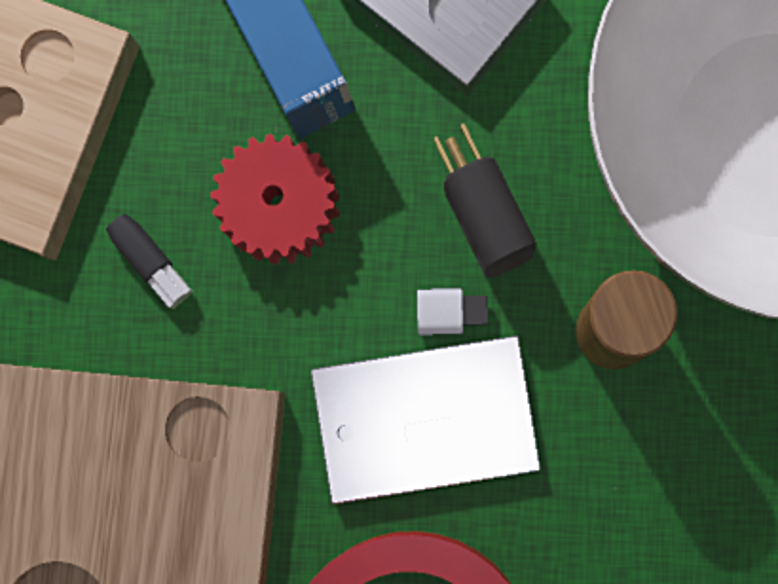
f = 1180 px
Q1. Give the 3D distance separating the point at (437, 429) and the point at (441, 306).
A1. about 54 millimeters

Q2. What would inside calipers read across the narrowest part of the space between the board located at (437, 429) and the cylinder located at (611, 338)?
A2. about 26 millimeters

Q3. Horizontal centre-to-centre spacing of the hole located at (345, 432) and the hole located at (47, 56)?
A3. about 208 millimeters

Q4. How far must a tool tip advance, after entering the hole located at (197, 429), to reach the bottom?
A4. about 4 millimeters

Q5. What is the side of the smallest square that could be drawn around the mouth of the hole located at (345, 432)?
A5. about 7 millimeters

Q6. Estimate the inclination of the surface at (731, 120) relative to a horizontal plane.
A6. about 0 deg

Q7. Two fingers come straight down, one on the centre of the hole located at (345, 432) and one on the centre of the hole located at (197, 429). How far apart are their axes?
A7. about 62 millimeters

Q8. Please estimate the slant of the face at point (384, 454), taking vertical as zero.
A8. about 90 deg

